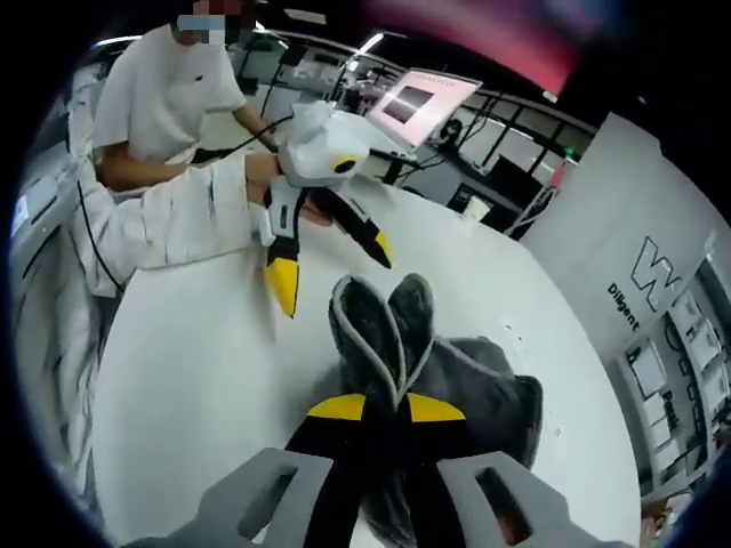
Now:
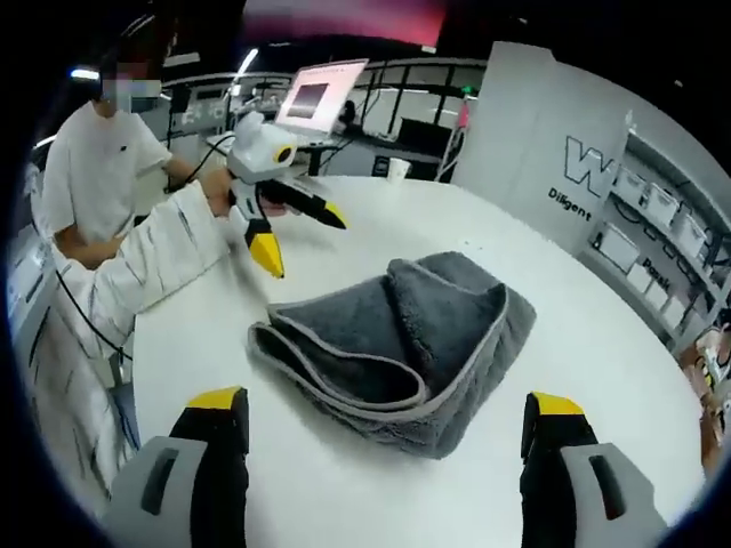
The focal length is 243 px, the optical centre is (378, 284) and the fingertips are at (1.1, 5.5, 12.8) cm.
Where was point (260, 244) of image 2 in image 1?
[277, 272]
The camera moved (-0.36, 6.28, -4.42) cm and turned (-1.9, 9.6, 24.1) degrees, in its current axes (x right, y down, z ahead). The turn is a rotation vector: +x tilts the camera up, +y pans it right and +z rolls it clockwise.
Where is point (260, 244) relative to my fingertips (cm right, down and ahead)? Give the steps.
Same point in image 1: (277, 272)
Lens distortion: small
Corrected for the turn = (277, 272) rotated by (1.9, -9.6, -24.1) degrees = (229, 318)
Parallax in y = 318 - 244 = 74 px
Pixels from centre = 318 - 284 = 34 px
Depth = (focal length · move down - pixels from centre · move ahead) / parallax = (243 · 6.28 - 34 · (-4.42)) / 74 = (1526.04 - (-150.28)) / 74 = 1676.32 / 74 = 22.7 cm
Right of the camera ≈ -12.1 cm
Down from the camera ≈ -4.1 cm
Offset = (right, down, depth) - fingertips = (-12.1, -4.1, 22.7) - (1.1, 5.5, 12.8) = (-13.2, -9.6, 9.9) cm
Between the fingers? no
